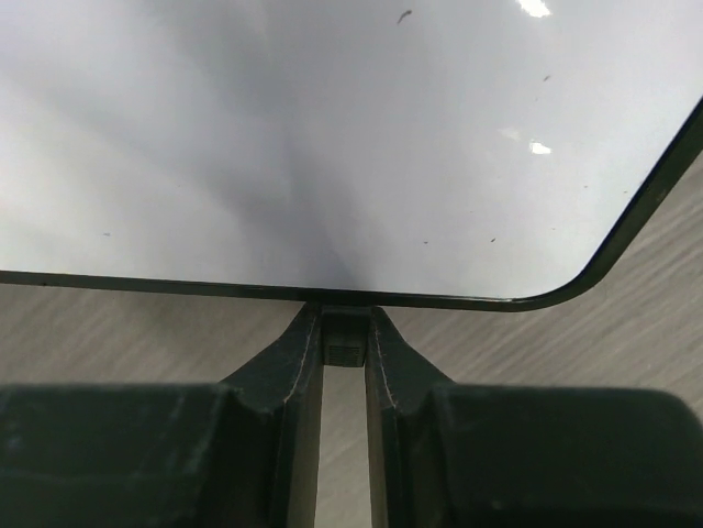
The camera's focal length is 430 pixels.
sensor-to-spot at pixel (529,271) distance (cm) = 12.7
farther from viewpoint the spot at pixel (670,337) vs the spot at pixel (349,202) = spot at pixel (670,337)
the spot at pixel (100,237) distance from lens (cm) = 12.5
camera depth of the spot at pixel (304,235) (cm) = 12.1
